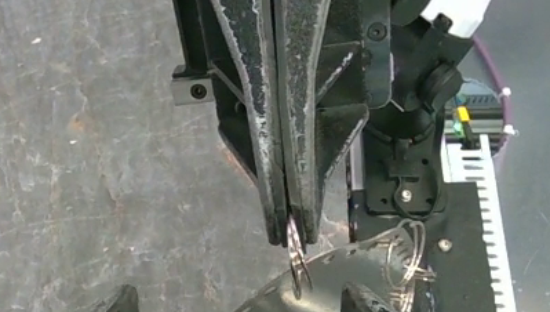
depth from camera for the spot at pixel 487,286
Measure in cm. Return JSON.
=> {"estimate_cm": 49.7}
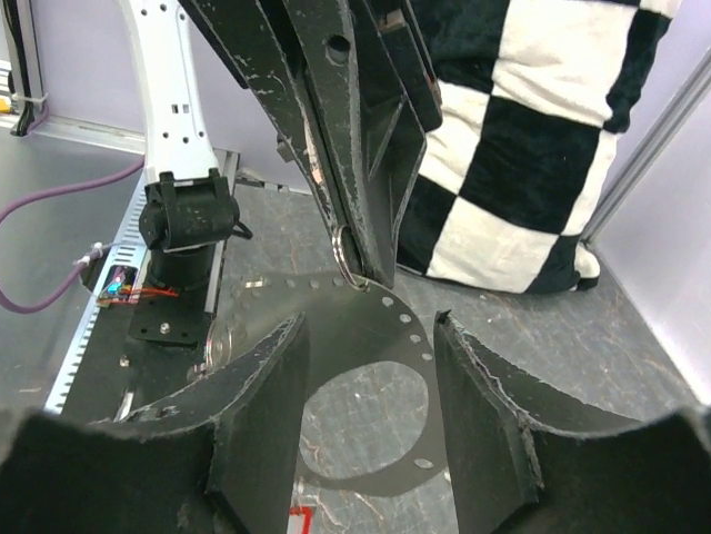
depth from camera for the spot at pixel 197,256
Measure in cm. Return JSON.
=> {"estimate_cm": 53.6}
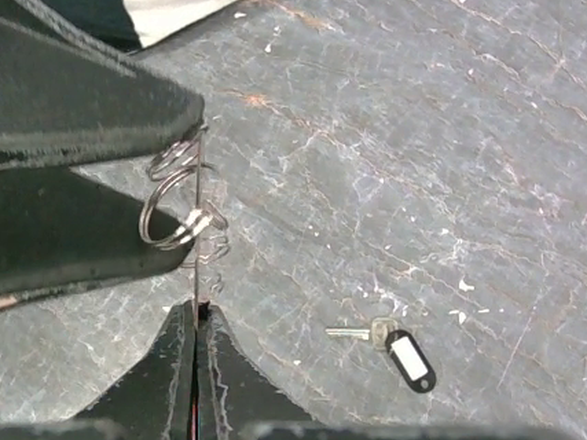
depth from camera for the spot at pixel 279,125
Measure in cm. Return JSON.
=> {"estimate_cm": 51.8}
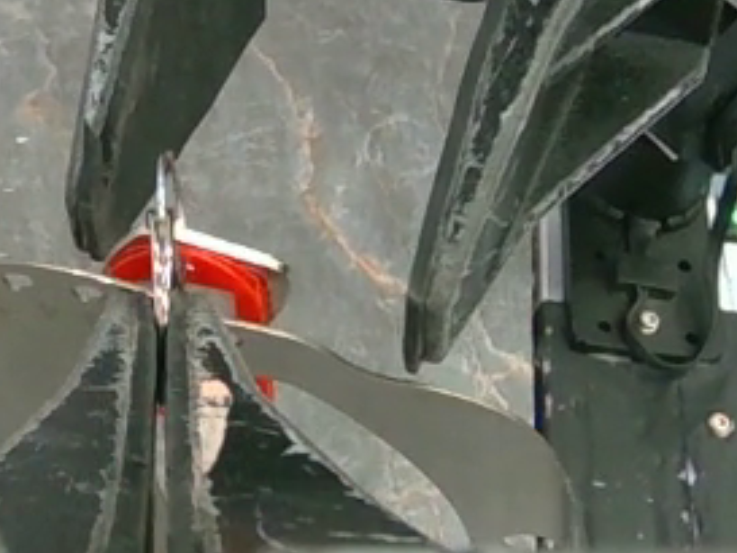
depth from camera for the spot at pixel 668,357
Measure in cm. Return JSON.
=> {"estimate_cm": 56.7}
